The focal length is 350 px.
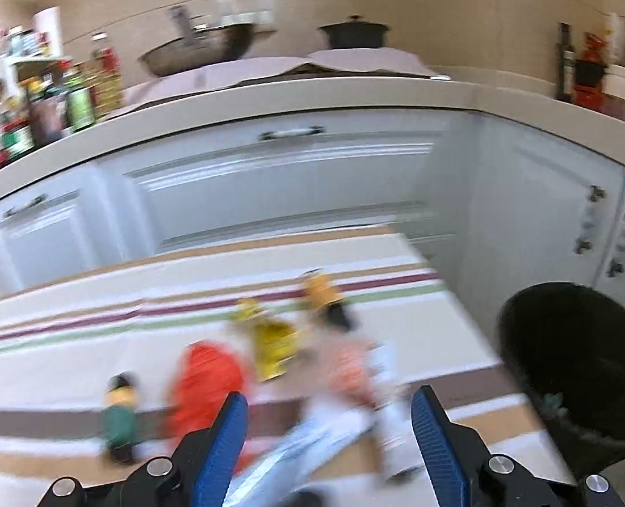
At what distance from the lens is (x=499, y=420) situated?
0.18 metres

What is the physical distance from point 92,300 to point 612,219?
70.8cm

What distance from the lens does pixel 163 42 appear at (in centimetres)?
93.4

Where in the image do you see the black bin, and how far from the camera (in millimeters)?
(586,373), 387 millimeters

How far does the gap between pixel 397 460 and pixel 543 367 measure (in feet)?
1.40

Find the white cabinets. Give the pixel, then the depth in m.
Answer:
(279, 186), 0.694 m

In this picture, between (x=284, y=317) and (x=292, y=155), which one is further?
(x=292, y=155)

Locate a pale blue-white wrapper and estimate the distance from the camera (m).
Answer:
(302, 452), 0.152 m

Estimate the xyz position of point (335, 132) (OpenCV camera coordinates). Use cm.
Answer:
(4.3, -23.9, 65.8)

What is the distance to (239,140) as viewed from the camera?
63.1 centimetres

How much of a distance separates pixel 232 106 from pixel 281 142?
120mm

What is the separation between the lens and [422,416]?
0.10m

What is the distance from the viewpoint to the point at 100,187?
603 millimetres

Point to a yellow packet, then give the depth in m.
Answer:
[271,342], 0.241 m

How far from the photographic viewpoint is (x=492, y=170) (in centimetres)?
67.8

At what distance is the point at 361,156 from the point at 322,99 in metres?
0.15

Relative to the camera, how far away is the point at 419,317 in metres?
0.27

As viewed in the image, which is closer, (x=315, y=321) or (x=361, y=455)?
(x=361, y=455)

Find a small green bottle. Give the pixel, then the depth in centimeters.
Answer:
(120,424), 17.3 centimeters

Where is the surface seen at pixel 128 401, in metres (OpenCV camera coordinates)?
(-0.125, 0.093, 0.194)

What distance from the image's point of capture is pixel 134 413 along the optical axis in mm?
190

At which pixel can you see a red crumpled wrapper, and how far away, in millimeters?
(205, 384), 177 millimeters

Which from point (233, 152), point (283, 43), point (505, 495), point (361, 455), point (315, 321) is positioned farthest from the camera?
point (283, 43)
